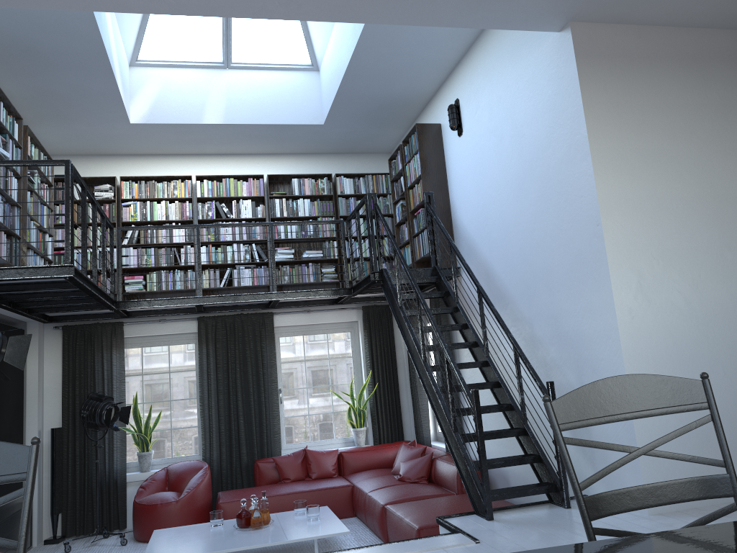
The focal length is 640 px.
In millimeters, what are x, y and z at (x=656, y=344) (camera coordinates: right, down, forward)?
(1877, 609, 4153)

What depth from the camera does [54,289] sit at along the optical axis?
5360mm

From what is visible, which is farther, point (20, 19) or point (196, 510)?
point (196, 510)

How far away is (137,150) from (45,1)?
445cm

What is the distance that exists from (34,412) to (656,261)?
659 cm

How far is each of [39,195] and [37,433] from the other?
8.78 feet

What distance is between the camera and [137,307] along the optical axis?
6.97 meters

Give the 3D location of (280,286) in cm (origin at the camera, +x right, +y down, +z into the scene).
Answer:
(-113, 45, 816)

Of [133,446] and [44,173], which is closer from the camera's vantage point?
[44,173]

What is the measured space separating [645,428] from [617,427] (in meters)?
0.19

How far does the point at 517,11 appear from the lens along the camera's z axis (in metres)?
4.31

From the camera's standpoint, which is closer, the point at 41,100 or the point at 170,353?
the point at 41,100

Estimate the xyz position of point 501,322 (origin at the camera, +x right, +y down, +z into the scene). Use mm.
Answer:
(1064, 571, 5109)

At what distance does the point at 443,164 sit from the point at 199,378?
3.91m

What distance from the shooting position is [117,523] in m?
7.27

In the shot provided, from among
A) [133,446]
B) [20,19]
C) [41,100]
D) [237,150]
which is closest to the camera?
[20,19]

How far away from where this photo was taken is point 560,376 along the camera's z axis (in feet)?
15.8

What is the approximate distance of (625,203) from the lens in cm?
431

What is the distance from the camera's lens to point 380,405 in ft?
26.9

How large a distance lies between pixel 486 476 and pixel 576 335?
3.96 feet

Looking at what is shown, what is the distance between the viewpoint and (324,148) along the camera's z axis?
8.61 metres

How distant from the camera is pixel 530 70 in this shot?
5.07 meters

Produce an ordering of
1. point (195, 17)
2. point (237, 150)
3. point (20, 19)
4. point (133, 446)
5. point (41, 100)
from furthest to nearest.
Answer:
point (237, 150) > point (133, 446) > point (195, 17) > point (41, 100) > point (20, 19)
